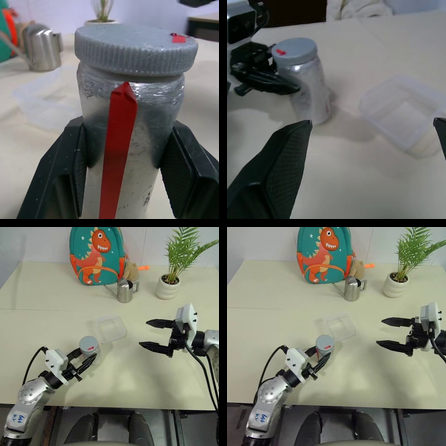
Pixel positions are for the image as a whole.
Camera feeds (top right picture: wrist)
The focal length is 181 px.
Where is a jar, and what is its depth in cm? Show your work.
Position in the image: (308, 86)
Endpoints: (290, 39), (318, 123)
Size in the image = sqrt((318 - 290)^2 + (123 - 39)^2) = 89 px
True size: about 12.5 cm
Distance = focal length * true size / size in the image = 181 * 12.5 / 89 = 25.4 cm
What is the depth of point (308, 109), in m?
0.26
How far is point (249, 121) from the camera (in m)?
0.30
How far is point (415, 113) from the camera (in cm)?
31.2
